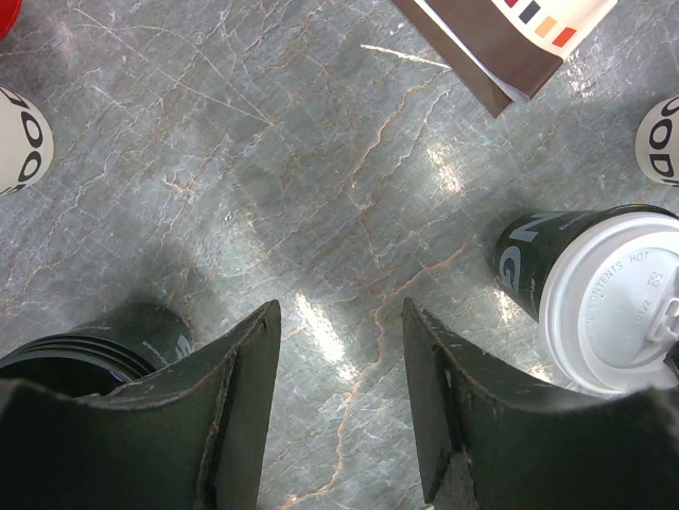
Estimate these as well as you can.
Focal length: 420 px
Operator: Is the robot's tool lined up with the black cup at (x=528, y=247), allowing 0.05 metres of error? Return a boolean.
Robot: false
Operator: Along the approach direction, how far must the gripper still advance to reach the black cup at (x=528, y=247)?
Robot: approx. 7.2 centimetres
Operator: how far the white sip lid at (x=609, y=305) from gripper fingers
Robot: approx. 13.4 centimetres
